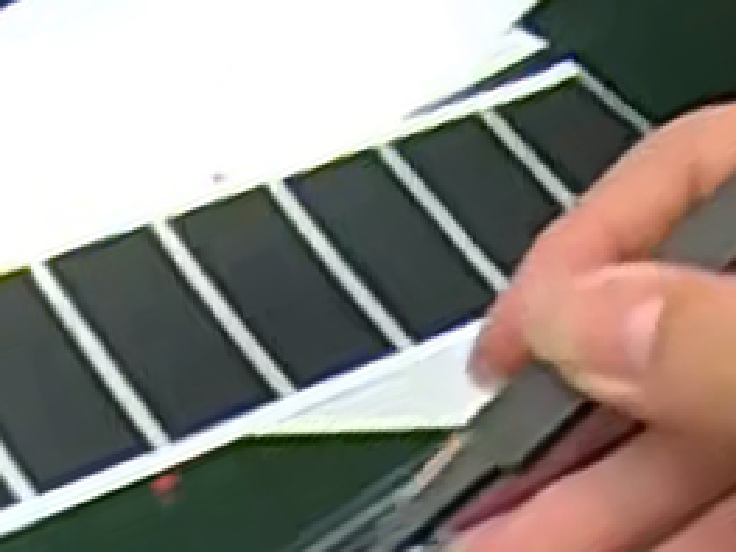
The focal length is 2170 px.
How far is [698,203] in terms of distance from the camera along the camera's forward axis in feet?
0.995

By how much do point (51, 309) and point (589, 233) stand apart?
0.459ft

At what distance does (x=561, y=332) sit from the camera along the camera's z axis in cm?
29.5

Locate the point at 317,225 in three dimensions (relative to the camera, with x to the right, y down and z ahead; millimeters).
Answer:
(-10, -10, 438)

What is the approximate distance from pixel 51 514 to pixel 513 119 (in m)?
0.148

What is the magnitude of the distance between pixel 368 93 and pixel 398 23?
0.089ft

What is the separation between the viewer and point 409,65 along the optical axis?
1.567 ft

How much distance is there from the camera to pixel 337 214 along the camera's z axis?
0.442 m

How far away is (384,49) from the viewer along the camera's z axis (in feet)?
1.577

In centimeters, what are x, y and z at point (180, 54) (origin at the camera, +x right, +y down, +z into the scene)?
(-4.0, -4.8, 46.7)

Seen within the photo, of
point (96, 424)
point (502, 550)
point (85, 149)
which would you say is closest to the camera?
point (502, 550)

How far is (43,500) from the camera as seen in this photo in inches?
14.97

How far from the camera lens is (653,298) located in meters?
0.289

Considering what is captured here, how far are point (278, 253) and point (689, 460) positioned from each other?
0.144 m

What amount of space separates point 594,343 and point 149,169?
0.168 m

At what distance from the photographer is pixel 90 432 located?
393 millimetres

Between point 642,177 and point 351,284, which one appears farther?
point 351,284

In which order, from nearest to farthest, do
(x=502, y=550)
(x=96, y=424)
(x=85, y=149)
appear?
(x=502, y=550), (x=96, y=424), (x=85, y=149)

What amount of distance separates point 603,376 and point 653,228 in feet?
0.083

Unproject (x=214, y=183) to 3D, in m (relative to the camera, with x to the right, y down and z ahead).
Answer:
(-0.031, -0.019, 0.440)

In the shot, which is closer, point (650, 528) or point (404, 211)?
point (650, 528)

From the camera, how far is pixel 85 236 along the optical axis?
42.6 cm

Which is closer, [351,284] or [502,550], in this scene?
[502,550]
